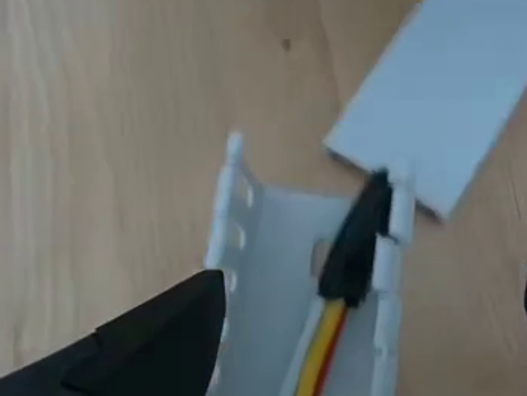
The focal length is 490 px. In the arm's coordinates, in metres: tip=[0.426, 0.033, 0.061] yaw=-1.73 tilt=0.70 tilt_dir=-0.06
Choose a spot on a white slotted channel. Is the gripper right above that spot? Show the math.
White slotted channel: at (274, 257)
Spot straight below the gripper: (375, 321)
Error right in the image ≈ -0.034 m
Error up in the image ≈ 0.022 m
Image right, in the arm's axes = (cos(yaw), sin(yaw)) = (cos(-1.73), sin(-1.73)) = (-0.159, -0.987)
Image up, in the arm's axes = (-sin(yaw), cos(yaw)) = (0.987, -0.159)
Move = error right × image right + error up × image up = -0.034 × (-0.159, -0.987) + 0.022 × (0.987, -0.159) = (0.027, 0.030) m
New position = tip + move = (0.426, 0.033) + (0.027, 0.030) = (0.453, 0.063) m
Length of the move = √(0.027² + 0.030²) = 0.040 m
Lined up (within 0.02 m)? 0.040 ≥ 0.02, so no
